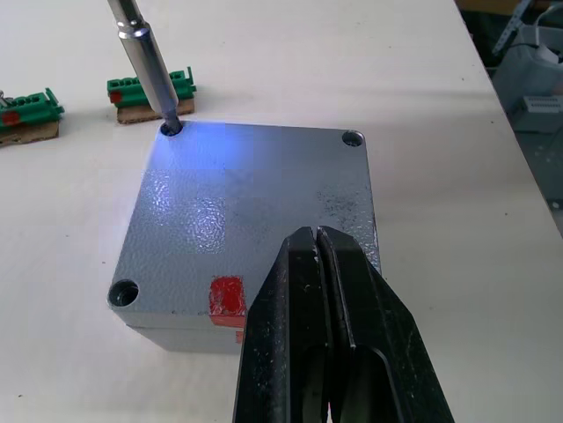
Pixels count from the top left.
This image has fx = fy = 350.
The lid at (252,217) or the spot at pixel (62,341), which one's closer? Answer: the lid at (252,217)
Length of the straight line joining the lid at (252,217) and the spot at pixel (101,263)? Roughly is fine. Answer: about 88 millimetres
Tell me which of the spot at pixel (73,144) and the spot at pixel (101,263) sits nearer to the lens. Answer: the spot at pixel (101,263)
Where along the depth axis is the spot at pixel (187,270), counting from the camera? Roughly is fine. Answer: about 99 millimetres
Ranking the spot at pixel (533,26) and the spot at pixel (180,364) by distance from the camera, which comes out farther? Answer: the spot at pixel (533,26)
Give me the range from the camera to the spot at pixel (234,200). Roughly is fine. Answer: about 113 millimetres
